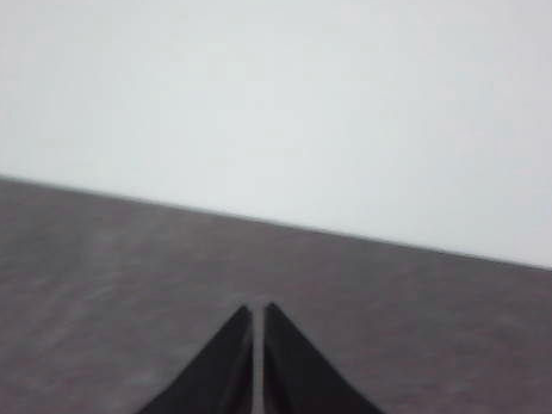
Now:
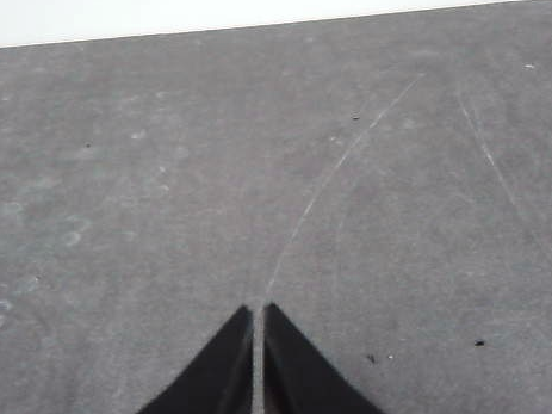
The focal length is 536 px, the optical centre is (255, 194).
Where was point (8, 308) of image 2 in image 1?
out of view
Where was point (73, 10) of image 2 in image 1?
[218, 189]
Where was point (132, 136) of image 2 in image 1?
hidden
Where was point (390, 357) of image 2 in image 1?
out of view
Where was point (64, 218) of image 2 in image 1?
out of view
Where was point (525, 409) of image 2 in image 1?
out of view
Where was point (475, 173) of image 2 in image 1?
out of view
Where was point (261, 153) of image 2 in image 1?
hidden
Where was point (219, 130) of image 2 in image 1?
hidden
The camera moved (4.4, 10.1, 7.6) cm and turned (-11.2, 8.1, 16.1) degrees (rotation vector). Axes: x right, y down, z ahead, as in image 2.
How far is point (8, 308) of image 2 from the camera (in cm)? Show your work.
Match in image 1: out of view, so can't triangulate
Depth: about 29.4 cm
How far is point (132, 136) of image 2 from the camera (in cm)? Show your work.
Match in image 1: hidden, so can't triangulate
Depth: about 45.9 cm
